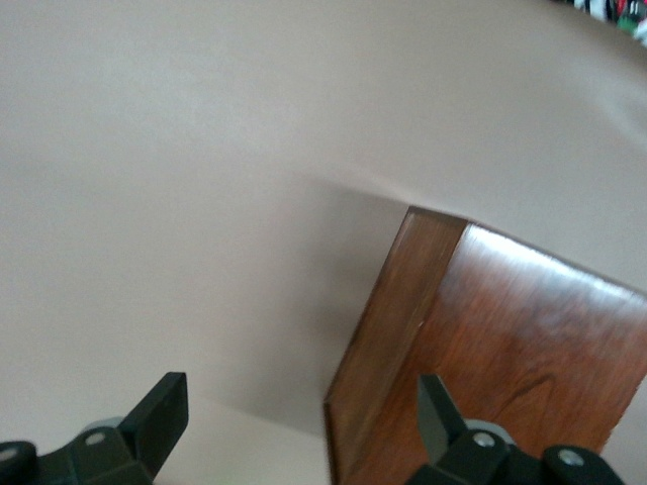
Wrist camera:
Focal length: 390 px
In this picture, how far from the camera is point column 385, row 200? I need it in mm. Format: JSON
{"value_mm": 586}
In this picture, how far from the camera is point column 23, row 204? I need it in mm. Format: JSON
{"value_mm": 554}
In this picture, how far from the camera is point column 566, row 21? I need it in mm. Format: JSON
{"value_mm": 561}
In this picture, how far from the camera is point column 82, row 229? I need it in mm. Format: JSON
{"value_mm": 565}
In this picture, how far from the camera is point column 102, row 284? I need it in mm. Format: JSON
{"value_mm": 580}
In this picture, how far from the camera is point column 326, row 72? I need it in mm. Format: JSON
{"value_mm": 551}
